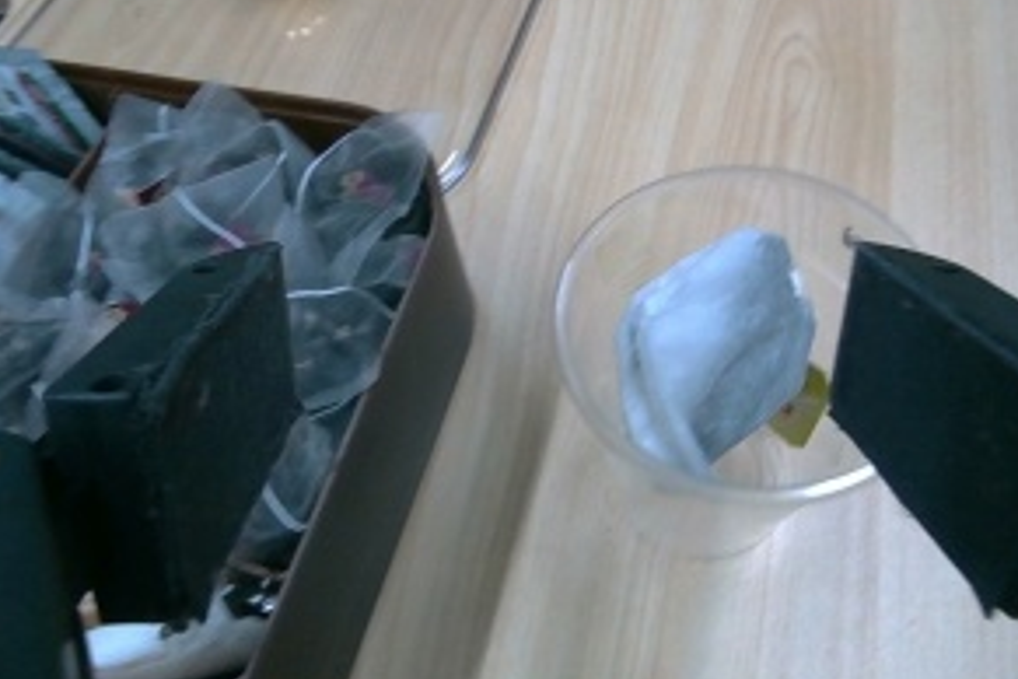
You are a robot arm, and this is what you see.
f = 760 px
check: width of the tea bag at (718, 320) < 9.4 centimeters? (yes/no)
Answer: yes
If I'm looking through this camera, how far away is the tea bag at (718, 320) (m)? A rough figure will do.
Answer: 0.15
